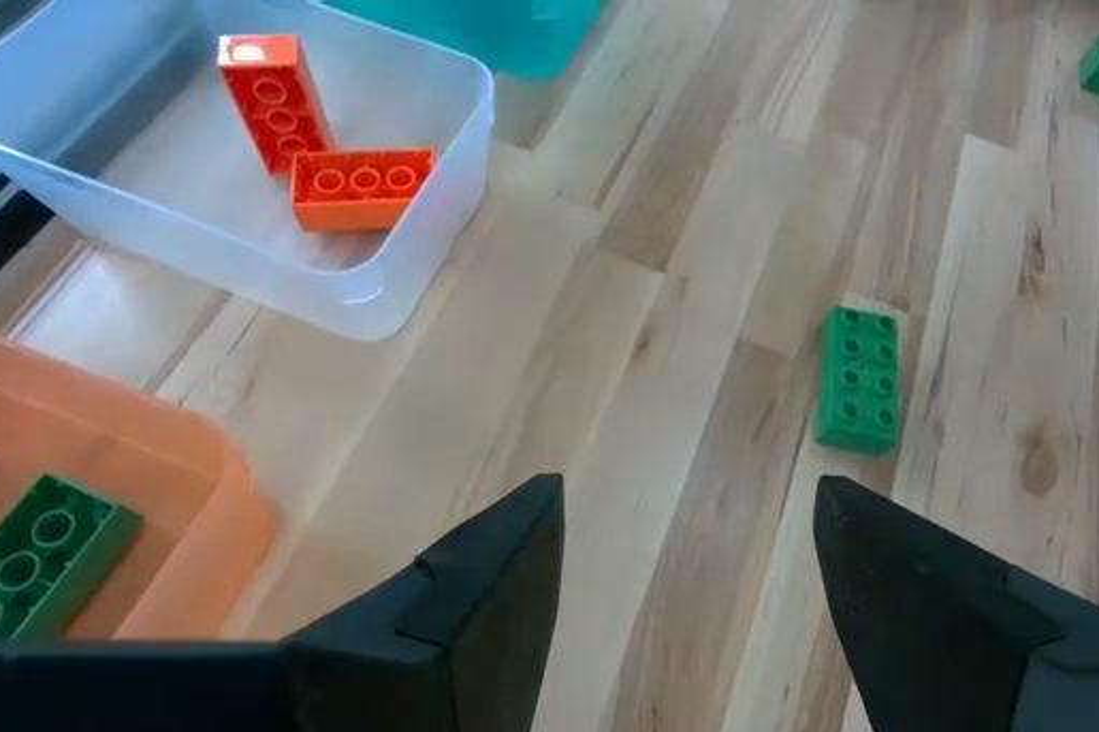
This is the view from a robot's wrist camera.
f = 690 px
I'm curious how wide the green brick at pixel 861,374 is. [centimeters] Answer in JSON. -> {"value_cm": 3.8}
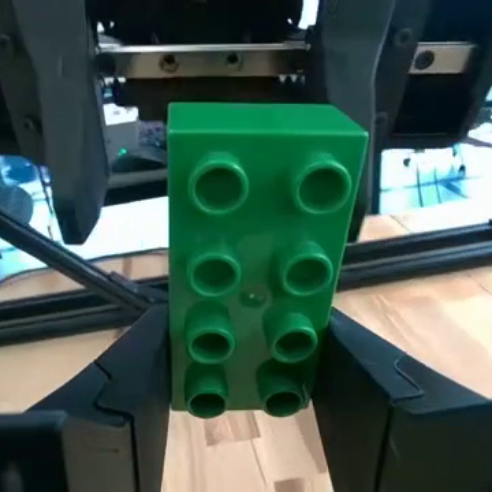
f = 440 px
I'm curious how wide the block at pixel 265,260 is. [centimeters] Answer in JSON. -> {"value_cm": 3.3}
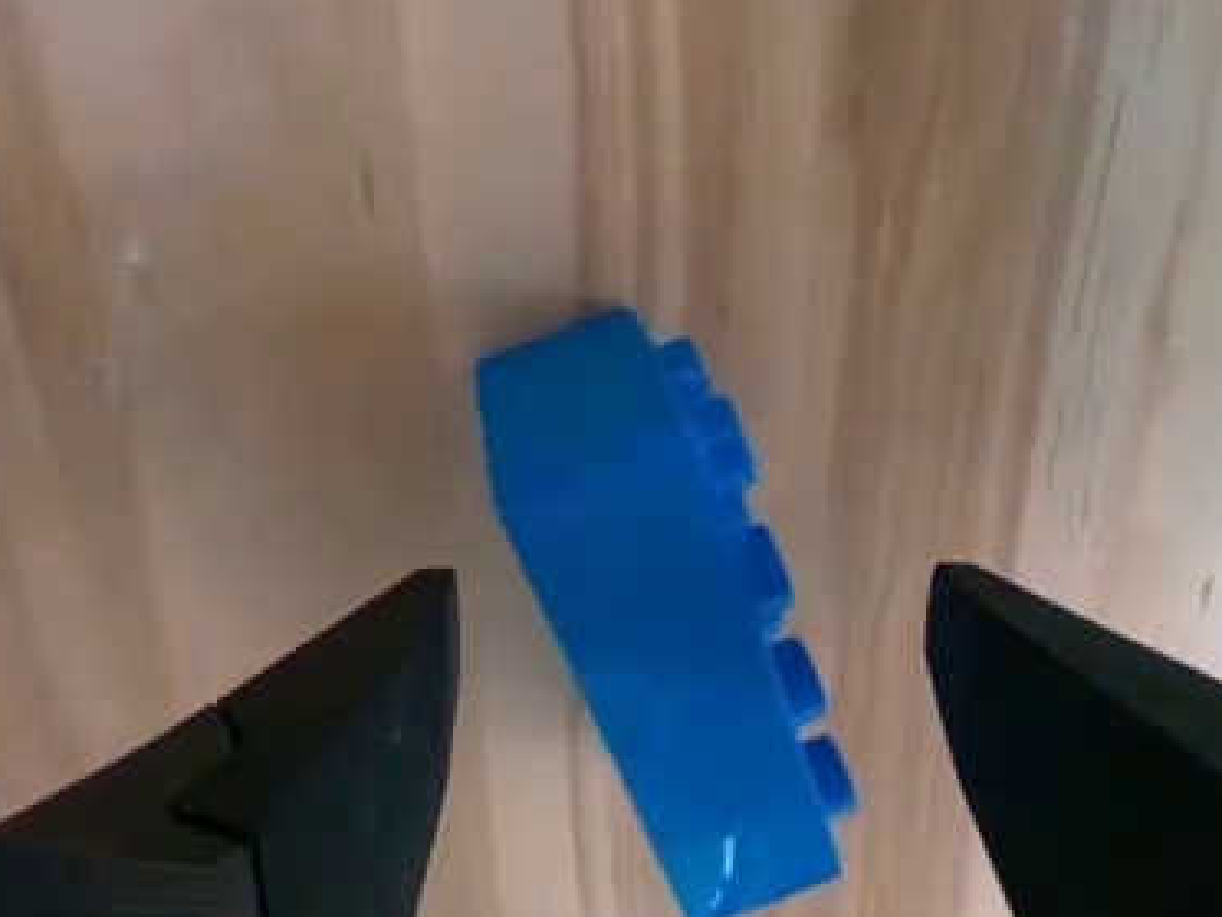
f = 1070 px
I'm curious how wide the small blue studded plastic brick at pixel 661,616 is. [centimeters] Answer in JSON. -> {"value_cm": 2.4}
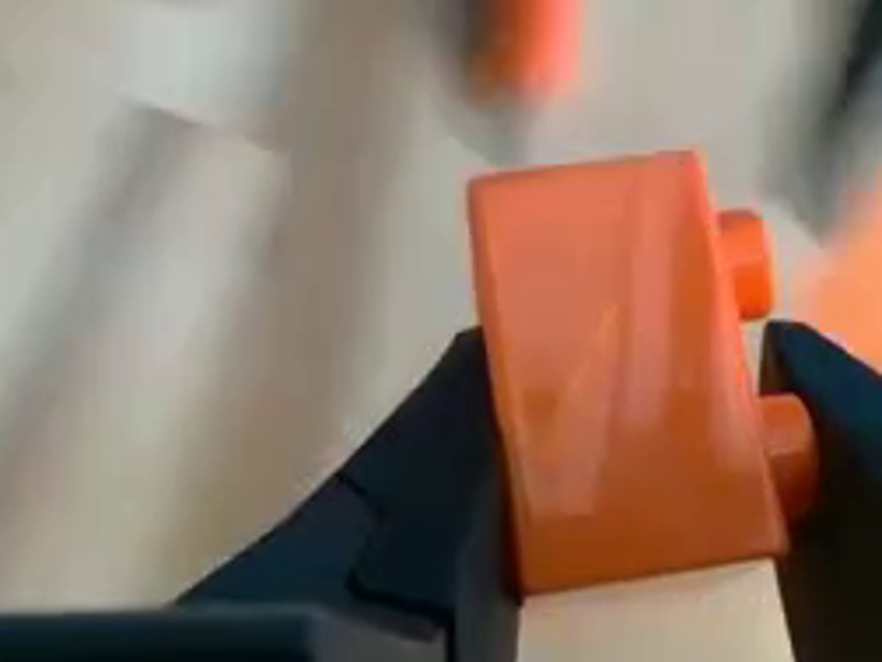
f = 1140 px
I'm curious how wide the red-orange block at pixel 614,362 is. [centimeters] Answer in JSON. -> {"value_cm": 2.1}
